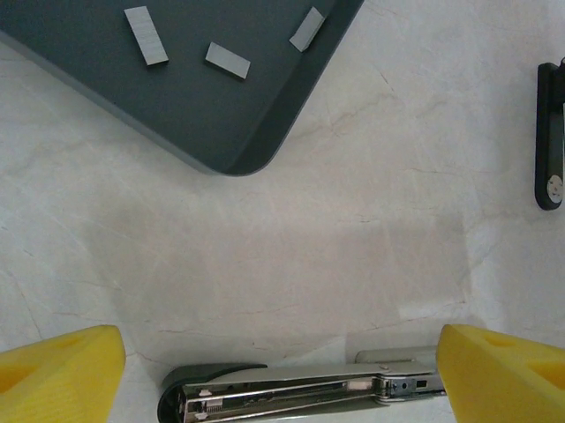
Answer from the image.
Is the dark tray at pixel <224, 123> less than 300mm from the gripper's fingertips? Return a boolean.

true

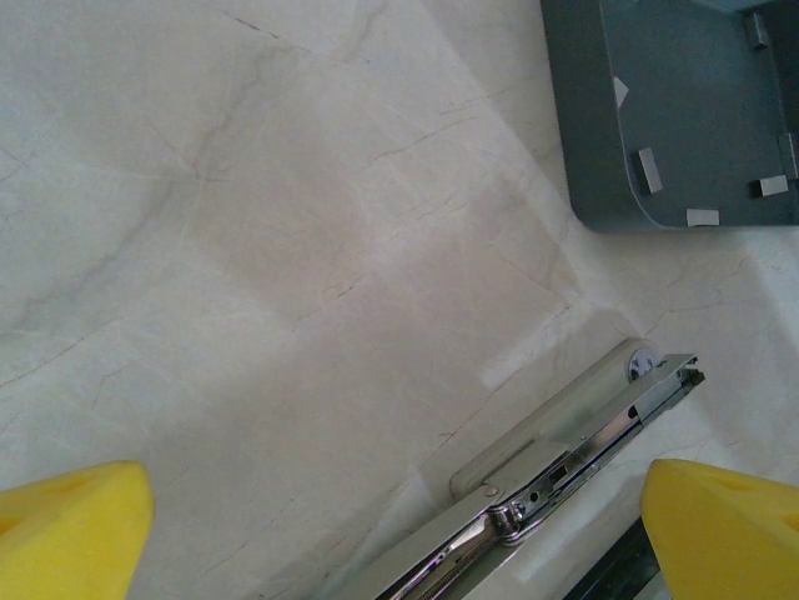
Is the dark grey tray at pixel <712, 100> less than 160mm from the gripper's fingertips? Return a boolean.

false

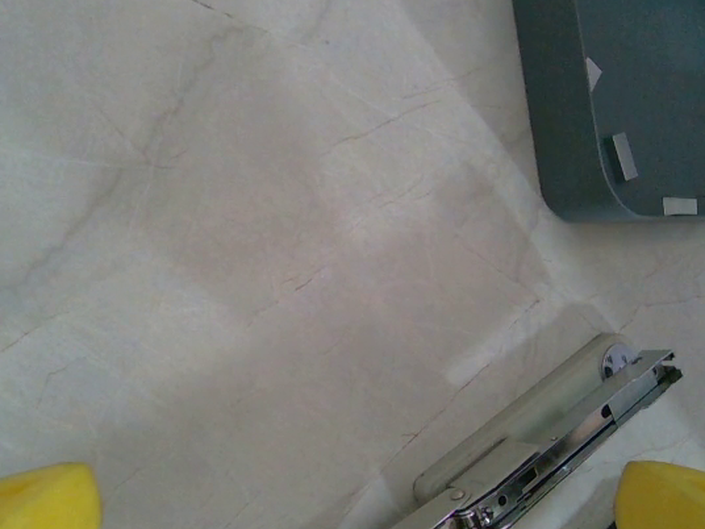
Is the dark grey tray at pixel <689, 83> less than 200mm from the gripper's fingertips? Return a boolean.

false

